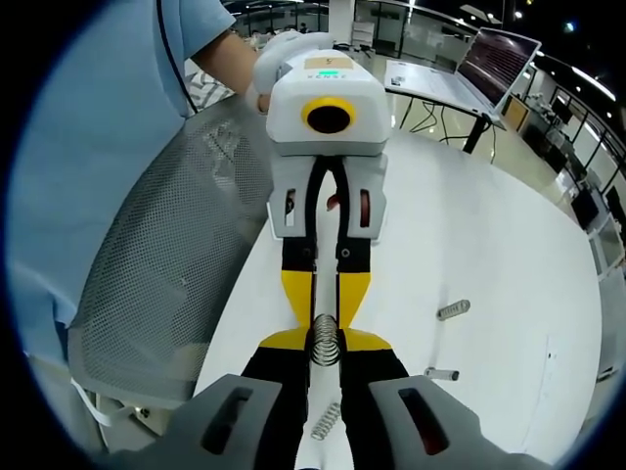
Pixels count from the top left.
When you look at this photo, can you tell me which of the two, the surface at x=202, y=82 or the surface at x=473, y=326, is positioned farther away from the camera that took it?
surface at x=202, y=82
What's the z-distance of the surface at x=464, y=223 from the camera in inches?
11.8
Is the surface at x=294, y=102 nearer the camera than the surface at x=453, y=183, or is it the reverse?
surface at x=294, y=102
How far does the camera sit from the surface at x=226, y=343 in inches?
8.3
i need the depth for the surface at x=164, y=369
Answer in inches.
6.4
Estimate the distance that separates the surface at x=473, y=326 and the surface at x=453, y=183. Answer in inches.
11.0
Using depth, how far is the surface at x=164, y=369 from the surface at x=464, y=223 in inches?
19.7
